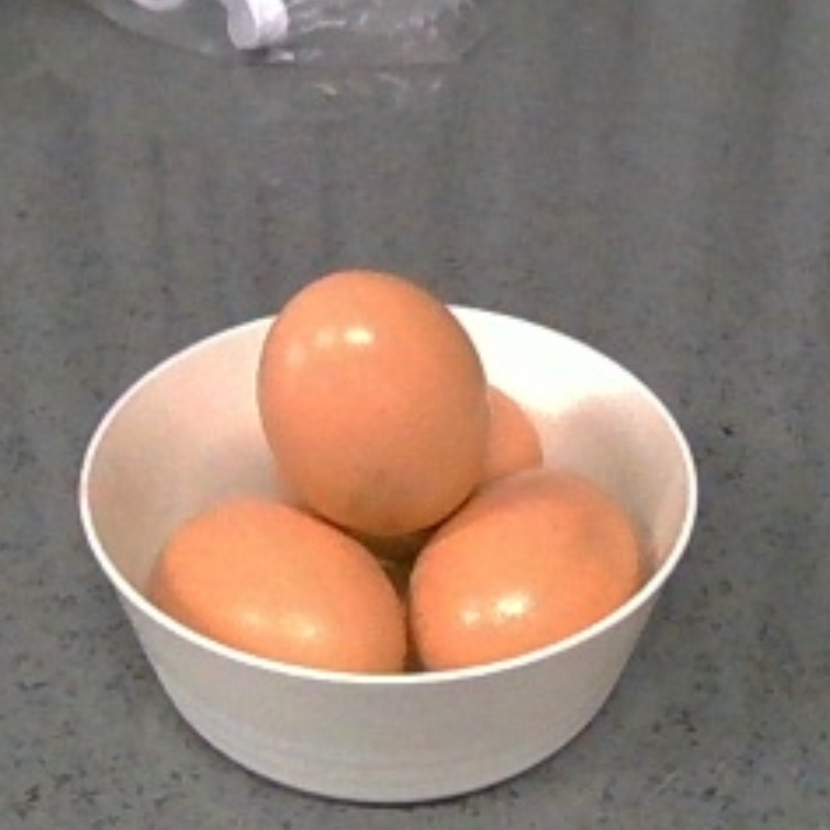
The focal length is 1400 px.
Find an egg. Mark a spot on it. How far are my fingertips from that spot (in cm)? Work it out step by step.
Where the fingertips would meet: at (506, 632), depth ≈ 10.0 cm
Egg: at (541, 555), depth ≈ 25.6 cm
Forward = object depth - fingertip depth = 25.6 - 10.0 = 15.6 cm
Right of the fingertips ≈ 1.8 cm
Down from the fingertips ≈ 2.1 cm
Straight-line distance = √(forward² + right² + down²) = √(15.6² + 1.8² + 2.1²) = 15.8 cm
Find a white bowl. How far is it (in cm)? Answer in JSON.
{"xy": [173, 450], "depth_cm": 29.6}
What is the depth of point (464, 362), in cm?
26.6
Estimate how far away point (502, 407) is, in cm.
30.4
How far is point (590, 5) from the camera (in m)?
0.659
